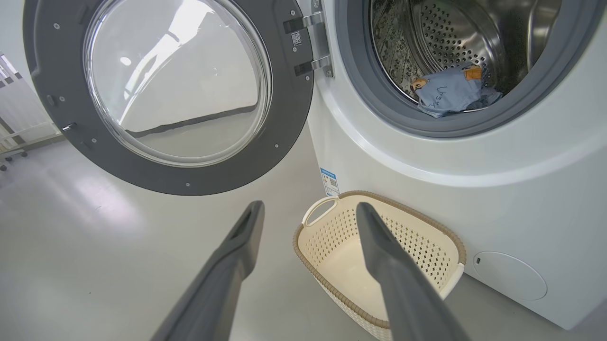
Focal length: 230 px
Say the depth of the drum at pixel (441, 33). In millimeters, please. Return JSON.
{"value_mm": 523}

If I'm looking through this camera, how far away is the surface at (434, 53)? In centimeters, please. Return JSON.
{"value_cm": 55.4}

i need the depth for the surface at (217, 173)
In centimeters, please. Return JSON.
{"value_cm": 47.6}

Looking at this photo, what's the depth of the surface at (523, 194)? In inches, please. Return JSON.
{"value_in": 11.0}

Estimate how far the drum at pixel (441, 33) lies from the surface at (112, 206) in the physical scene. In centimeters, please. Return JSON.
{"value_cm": 135.3}

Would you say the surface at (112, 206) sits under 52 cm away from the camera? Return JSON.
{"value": false}

